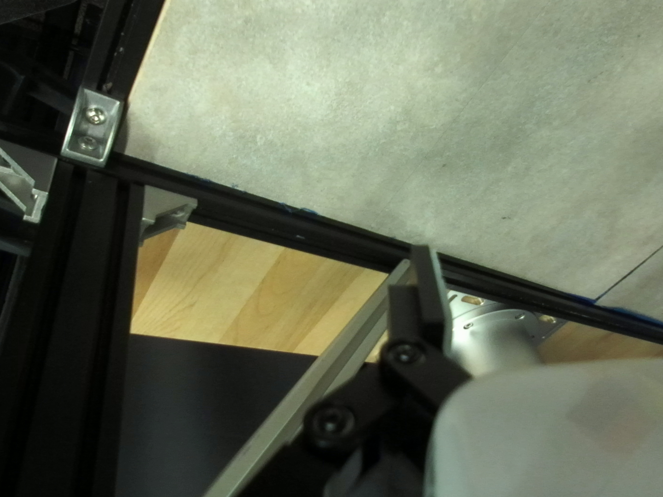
Depth of pixel (437, 241) from the viewer?
Approx. 377 mm
which is nearer, pixel (555, 47) or pixel (227, 245)
Pixel (555, 47)
Say whether pixel (617, 424) sits closer to the lens than the black rail at pixel (294, 229) does. Answer yes or no.
Yes
How far is pixel (394, 101) located from pixel (227, 245)?
Approx. 148 mm
What distance is pixel (219, 417) from the camera at?
Approx. 500 mm
